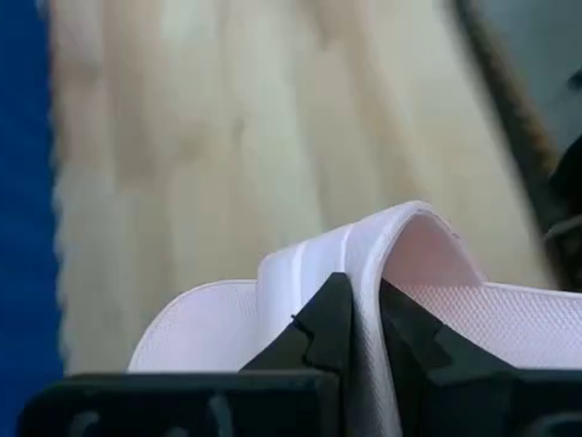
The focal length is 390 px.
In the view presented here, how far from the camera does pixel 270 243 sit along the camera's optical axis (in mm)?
264

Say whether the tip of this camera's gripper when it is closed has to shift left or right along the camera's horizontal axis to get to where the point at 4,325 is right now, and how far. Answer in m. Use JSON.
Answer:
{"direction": "left", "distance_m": 0.158}

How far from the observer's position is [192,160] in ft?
0.933

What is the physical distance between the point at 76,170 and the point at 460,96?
0.932 ft

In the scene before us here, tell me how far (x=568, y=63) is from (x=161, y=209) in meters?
1.519

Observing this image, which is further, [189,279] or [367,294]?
[189,279]

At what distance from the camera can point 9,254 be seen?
214 millimetres

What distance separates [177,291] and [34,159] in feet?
0.401

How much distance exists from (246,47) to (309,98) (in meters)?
0.066

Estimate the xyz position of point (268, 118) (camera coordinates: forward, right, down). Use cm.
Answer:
(29.0, -1.6, -7.3)

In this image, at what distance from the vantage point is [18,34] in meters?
0.273

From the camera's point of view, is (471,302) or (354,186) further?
(354,186)

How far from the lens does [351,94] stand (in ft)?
0.957

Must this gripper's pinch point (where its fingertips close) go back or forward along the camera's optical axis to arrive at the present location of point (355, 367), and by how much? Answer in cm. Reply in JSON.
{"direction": "back", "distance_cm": 2.4}

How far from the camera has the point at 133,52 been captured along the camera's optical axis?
1.021 ft

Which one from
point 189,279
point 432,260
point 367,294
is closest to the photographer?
point 367,294

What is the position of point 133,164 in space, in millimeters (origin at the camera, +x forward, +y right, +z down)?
(287, -111, -38)

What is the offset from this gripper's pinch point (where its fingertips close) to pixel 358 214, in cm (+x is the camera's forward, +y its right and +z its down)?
(15.8, 2.8, -2.3)

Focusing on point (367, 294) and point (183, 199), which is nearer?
point (367, 294)

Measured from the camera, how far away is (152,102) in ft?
0.981

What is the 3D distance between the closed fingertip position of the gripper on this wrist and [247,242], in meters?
0.164

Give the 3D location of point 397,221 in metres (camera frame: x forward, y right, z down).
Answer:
(0.104, 0.029, 0.001)

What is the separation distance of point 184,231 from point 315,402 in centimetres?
24.7

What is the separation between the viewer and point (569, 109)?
1213mm

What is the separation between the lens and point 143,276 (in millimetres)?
264

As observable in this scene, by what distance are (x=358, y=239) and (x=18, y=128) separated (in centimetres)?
23.8

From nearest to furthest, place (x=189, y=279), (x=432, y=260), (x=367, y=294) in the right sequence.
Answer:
1. (x=367, y=294)
2. (x=432, y=260)
3. (x=189, y=279)
